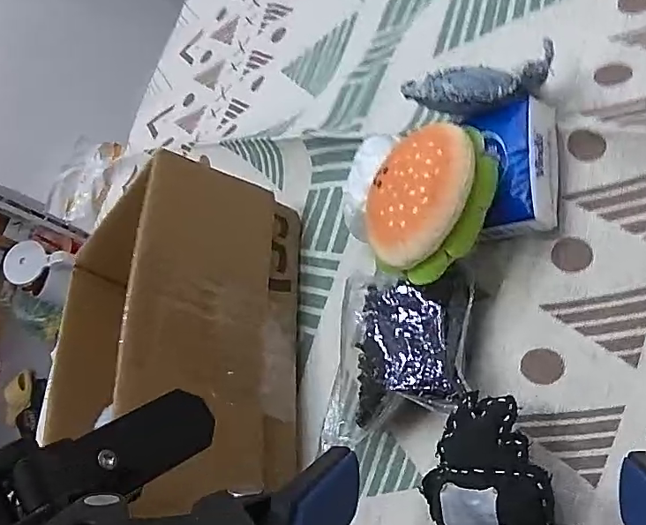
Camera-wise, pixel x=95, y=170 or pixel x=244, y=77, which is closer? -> Pixel x=244, y=77.
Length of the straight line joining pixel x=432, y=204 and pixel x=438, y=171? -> 0.5 inches.
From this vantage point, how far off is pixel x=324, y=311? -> 13.6 inches.
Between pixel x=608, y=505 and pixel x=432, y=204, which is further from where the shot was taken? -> Pixel x=432, y=204.
